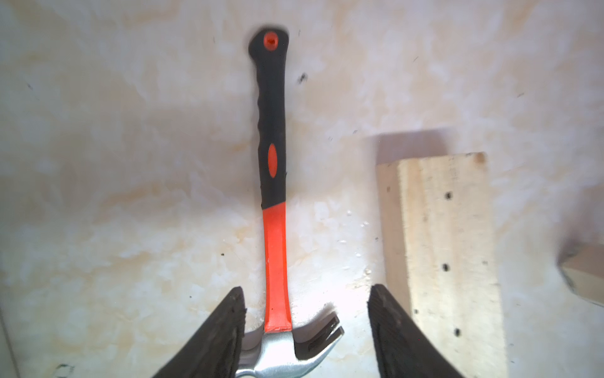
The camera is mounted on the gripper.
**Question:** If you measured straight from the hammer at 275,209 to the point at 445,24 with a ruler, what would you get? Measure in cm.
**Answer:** 24.8

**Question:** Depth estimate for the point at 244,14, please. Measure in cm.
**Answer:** 19.6

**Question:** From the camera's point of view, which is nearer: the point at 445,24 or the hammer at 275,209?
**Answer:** hammer at 275,209

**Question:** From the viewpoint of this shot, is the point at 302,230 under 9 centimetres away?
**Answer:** No

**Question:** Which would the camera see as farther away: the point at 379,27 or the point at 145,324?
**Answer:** point at 379,27

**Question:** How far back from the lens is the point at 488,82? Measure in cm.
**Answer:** 22.2

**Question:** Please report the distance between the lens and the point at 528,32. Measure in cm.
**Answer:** 22.9

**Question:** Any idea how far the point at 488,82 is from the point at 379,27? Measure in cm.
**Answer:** 12.8

